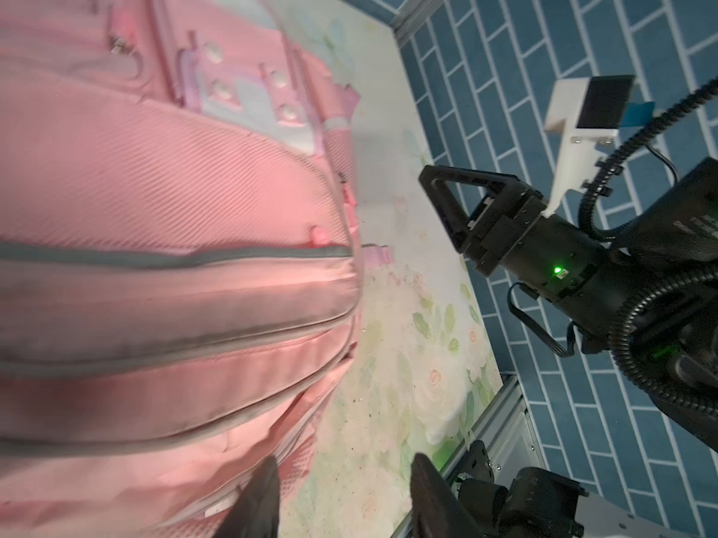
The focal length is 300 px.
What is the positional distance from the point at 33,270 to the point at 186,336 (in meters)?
0.07

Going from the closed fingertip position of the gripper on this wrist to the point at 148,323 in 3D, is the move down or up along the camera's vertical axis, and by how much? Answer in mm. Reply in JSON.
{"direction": "up", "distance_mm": 30}

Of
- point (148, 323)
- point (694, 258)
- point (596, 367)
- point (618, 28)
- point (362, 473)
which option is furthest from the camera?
point (596, 367)

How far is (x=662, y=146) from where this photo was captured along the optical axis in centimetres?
46.6

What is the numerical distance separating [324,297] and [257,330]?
5.5cm

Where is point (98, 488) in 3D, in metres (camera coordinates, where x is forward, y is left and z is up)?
(0.127, 0.119, -0.094)

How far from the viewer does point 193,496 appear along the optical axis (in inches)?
6.25

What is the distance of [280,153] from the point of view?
22.6 cm

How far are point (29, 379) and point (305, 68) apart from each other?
0.999 ft

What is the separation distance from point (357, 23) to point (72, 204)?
559mm

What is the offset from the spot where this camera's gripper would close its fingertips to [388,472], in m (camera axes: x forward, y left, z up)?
(0.268, -0.040, -0.179)

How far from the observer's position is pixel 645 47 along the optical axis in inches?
18.14

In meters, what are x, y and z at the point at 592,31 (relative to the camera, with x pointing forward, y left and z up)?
(0.494, -0.352, 0.335)

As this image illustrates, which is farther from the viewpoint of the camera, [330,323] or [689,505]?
[689,505]

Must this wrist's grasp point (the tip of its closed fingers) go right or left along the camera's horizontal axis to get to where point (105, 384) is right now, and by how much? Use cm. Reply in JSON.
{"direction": "left", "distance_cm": 11.2}

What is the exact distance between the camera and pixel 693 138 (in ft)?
1.46

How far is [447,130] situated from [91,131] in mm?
631

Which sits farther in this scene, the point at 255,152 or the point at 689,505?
the point at 689,505

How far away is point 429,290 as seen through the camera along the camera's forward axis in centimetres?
51.1

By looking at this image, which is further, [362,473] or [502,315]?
[502,315]

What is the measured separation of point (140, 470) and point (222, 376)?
0.174ft

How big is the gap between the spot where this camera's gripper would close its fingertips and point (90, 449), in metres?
0.12

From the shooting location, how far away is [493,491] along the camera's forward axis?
1.255 ft

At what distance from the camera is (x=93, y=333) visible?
0.433 feet

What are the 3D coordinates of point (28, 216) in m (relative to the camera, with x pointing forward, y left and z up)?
(0.131, 0.150, 0.022)

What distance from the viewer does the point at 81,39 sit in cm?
16.5

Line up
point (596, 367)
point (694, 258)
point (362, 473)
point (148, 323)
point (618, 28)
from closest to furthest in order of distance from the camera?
1. point (148, 323)
2. point (694, 258)
3. point (362, 473)
4. point (618, 28)
5. point (596, 367)
